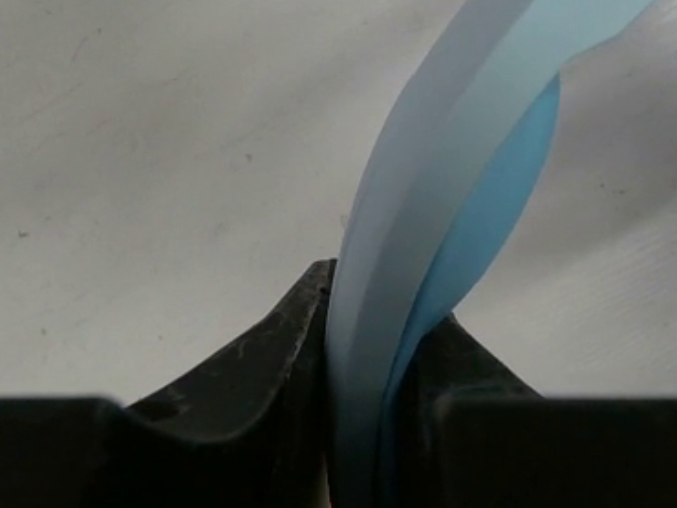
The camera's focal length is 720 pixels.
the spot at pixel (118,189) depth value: 28.4 centimeters
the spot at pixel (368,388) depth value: 9.1 centimeters
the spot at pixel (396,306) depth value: 8.7 centimeters
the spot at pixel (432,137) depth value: 8.3 centimeters
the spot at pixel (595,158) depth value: 27.8 centimeters
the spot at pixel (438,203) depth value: 8.3 centimeters
